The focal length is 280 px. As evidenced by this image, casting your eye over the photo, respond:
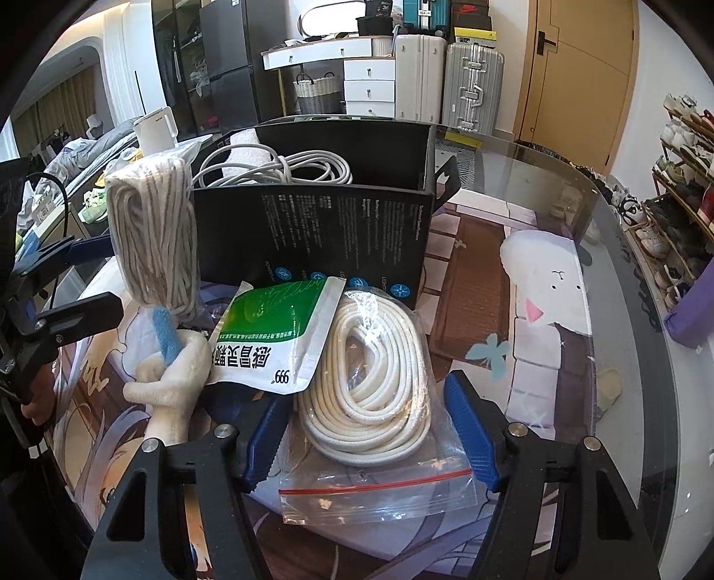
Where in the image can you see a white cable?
(277, 165)

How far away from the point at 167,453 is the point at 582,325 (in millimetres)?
224

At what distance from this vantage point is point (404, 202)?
0.098 meters

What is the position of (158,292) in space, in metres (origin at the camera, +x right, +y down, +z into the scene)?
(-0.119, -0.009, 0.120)

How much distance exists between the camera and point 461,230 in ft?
0.655

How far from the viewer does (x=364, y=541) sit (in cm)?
8.2

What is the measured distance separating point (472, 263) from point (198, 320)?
0.183 m

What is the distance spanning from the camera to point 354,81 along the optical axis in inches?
52.55

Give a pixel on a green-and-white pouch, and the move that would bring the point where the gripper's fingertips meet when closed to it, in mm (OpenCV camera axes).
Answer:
(272, 330), offset (-44, -27, -15)

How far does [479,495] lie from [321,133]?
251 millimetres

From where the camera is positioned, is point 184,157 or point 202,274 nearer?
point 184,157

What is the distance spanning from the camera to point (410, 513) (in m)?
0.090

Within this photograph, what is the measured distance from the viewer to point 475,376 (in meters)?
0.128

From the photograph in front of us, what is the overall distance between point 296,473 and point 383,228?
111 mm

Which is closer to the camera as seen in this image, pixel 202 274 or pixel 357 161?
pixel 202 274

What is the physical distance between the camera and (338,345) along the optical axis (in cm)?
11.5

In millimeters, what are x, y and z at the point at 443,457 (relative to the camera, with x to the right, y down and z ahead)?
(32, 65, 104)

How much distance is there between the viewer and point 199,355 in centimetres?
10.8

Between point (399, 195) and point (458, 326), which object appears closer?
point (399, 195)
